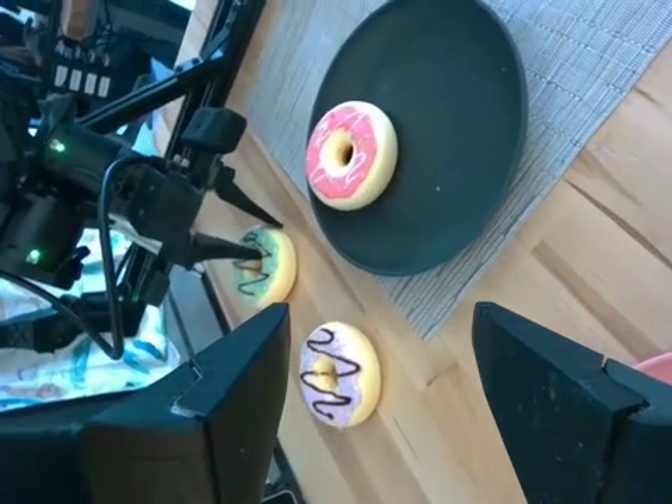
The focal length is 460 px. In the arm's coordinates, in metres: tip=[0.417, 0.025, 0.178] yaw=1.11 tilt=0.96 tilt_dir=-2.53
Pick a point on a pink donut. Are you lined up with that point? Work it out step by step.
Pink donut: at (352, 151)
Spot straight below the gripper: (659, 299)
Offset right in the picture ≈ -0.197 m
Offset up in the picture ≈ 0.107 m
Picture right, in the arm's axes = (cos(yaw), sin(yaw)) = (cos(1.11), sin(1.11)) = (0.445, 0.896)
Picture up, in the arm's axes = (-sin(yaw), cos(yaw)) = (-0.896, 0.445)
Move = offset right · picture right + offset up · picture up = -0.197 · (0.445, 0.896) + 0.107 · (-0.896, 0.445) = (-0.184, -0.129) m
Goal = tip + move = (0.417, 0.025) + (-0.184, -0.129) = (0.233, -0.104) m
Distance to move = √((-0.184)² + (-0.129)²) = 0.225 m
Lined up (within 0.02 m)? 0.225 ≥ 0.02, so no
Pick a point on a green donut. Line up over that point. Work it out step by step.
Green donut: at (268, 266)
Spot straight below the gripper: (659, 299)
Offset right in the picture ≈ -0.309 m
Offset up in the picture ≈ 0.017 m
Picture right, in the arm's axes = (cos(yaw), sin(yaw)) = (cos(1.11), sin(1.11)) = (0.445, 0.896)
Picture up, in the arm's axes = (-sin(yaw), cos(yaw)) = (-0.896, 0.445)
Move = offset right · picture right + offset up · picture up = -0.309 · (0.445, 0.896) + 0.017 · (-0.896, 0.445) = (-0.153, -0.269) m
Goal = tip + move = (0.417, 0.025) + (-0.153, -0.269) = (0.264, -0.244) m
Distance to move = √((-0.153)² + (-0.269)²) = 0.309 m
Already lined up (within 0.02 m)? 0.309 ≥ 0.02, so no
